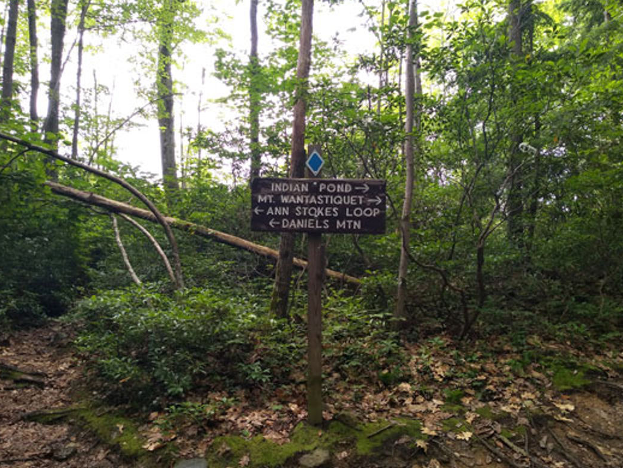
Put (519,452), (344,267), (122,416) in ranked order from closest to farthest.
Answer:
1. (519,452)
2. (122,416)
3. (344,267)

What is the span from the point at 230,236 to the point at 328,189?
588 cm

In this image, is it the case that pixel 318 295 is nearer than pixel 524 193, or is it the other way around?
pixel 318 295

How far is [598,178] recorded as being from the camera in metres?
6.13

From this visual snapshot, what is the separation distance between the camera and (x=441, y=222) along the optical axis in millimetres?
7459

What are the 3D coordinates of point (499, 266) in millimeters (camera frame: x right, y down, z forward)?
(3576, 626, 7394)

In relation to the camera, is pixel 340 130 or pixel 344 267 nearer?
pixel 340 130

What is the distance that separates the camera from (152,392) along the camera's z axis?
16.1ft

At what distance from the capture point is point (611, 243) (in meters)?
6.51

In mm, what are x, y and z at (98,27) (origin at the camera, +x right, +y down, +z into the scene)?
(-8455, -8147, 15284)

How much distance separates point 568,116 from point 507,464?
4.64 m

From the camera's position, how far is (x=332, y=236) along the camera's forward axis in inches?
364

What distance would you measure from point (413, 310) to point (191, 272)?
501 cm

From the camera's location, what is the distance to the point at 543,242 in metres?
7.17

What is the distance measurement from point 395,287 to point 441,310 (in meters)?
0.91

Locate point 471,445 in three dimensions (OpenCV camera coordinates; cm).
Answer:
(170, 224, 410)

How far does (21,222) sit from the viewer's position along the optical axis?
8.23 metres

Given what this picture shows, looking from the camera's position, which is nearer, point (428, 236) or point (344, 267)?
point (428, 236)

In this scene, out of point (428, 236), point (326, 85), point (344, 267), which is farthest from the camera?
point (344, 267)

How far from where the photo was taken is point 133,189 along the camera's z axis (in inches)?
313

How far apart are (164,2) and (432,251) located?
1488 centimetres

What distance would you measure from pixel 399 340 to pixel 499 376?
1459mm

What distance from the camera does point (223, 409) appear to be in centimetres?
460
